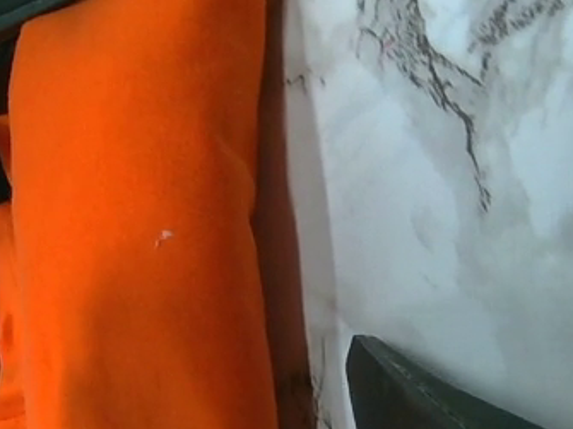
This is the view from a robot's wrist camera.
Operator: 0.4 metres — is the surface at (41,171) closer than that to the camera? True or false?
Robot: true
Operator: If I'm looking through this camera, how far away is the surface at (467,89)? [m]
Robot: about 0.136 metres
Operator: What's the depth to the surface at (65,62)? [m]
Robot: about 0.176 metres
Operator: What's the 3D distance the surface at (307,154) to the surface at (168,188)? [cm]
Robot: about 3.6 centimetres
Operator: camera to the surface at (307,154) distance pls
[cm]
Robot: about 16.8 centimetres
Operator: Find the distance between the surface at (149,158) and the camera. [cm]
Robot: about 15.4 centimetres
